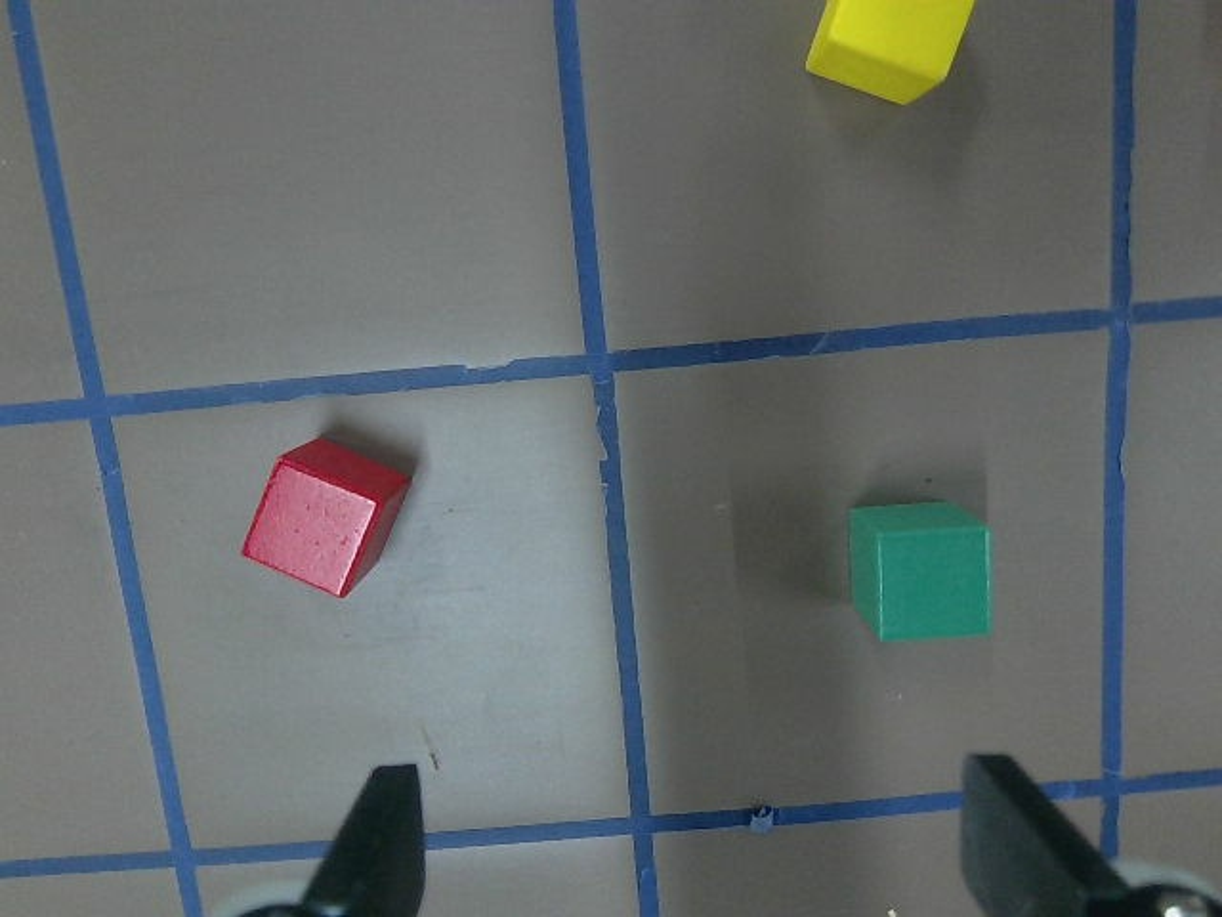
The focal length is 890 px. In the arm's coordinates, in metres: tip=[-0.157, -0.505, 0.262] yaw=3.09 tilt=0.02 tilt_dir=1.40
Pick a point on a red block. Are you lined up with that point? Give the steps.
Red block: pixel (329, 507)
Going straight down, the gripper lands at: (647, 505)
Offset right in the image ≈ -0.137 m
Offset up in the image ≈ 0.011 m
Image right, in the arm's axes = (cos(yaw), sin(yaw)) = (cos(3.09), sin(3.09)) = (-0.999, 0.052)
Image up, in the arm's axes = (-sin(yaw), cos(yaw)) = (-0.052, -0.999)
Move = offset right × image right + offset up × image up = -0.137 × (-0.999, 0.052) + 0.011 × (-0.052, -0.999) = (0.136, -0.018) m
New position = tip + move = (-0.157, -0.505) + (0.136, -0.018) = (-0.021, -0.523) m
Distance to move = √(0.136² + (-0.018)²) = 0.137 m
Lined up (within 0.02 m)? 0.137 ≥ 0.02, so no
